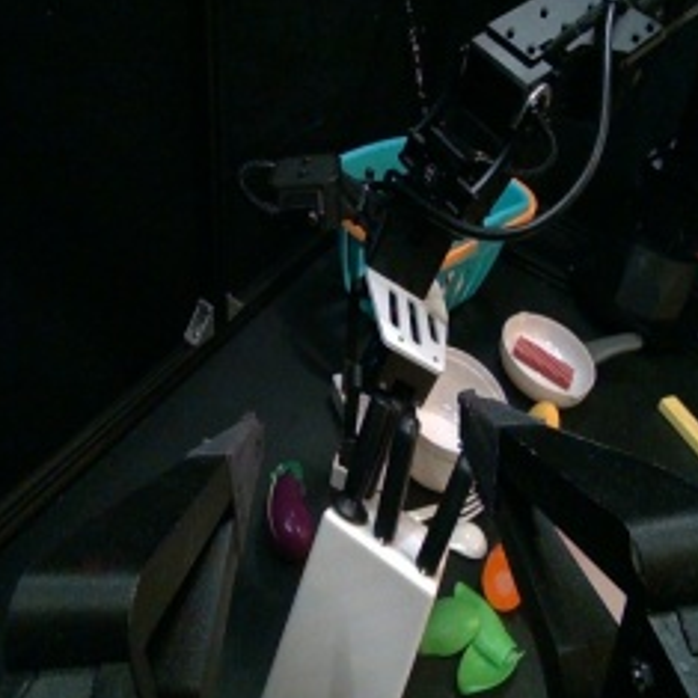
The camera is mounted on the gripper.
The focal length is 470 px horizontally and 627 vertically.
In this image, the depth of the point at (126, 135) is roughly 0.36 meters.
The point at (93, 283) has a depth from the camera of 0.37 meters.
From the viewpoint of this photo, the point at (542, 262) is 0.70 meters away.
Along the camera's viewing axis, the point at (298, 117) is 0.55 meters out.
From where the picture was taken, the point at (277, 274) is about 0.58 meters away.
